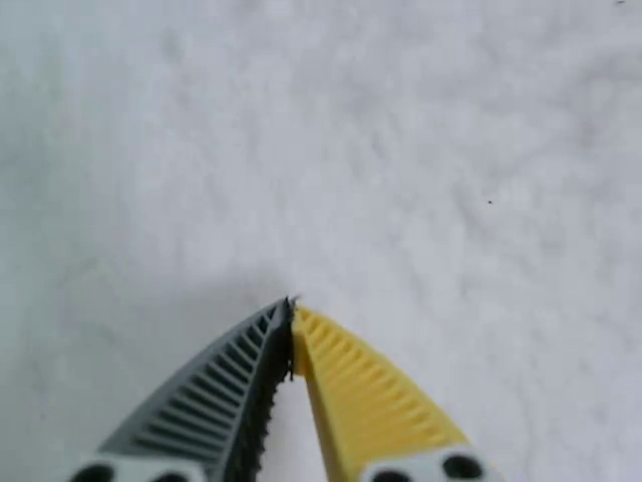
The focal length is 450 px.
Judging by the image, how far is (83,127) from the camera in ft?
0.51

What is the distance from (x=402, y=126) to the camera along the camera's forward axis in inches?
5.89

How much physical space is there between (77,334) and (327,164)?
3.85 inches

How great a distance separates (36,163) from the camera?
0.16 m

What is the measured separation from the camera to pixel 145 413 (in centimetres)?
8.6

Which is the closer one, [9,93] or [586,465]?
[586,465]

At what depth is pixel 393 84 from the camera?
0.15 metres

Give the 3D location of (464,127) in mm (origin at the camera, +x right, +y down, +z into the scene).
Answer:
(47, -37, 148)

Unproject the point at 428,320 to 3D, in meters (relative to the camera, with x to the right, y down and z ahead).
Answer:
(0.033, 0.025, 0.141)

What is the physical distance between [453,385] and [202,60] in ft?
0.44

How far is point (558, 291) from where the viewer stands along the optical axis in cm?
13.9

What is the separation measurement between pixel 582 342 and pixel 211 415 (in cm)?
11.2

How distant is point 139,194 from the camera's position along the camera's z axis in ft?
0.50

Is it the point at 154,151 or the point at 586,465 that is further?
the point at 154,151

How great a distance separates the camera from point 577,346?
0.14 meters

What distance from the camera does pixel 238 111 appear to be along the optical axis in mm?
154

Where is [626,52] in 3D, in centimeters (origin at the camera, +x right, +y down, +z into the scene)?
(10.0, -6.2, 14.8)

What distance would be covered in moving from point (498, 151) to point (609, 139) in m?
0.04

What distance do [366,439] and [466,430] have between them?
0.07 meters

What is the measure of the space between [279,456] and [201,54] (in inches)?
5.28
